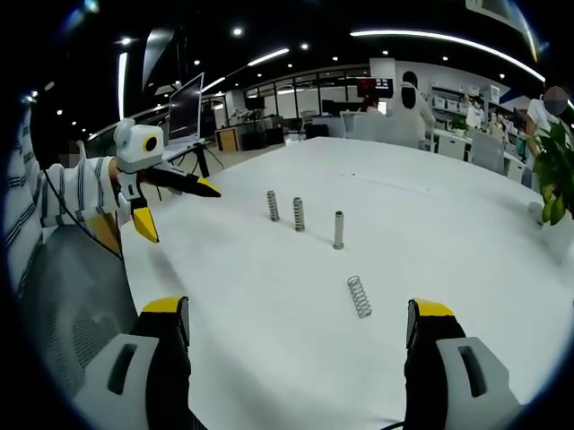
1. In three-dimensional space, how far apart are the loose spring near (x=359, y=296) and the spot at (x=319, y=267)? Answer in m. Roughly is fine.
0.07 m
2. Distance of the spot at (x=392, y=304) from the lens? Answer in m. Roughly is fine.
0.18 m
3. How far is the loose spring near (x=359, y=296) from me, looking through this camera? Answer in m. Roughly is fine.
0.20 m
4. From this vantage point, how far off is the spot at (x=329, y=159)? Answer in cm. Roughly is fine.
69 cm
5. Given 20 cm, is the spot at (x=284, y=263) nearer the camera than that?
Nope
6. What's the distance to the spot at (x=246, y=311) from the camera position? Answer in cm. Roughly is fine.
20 cm
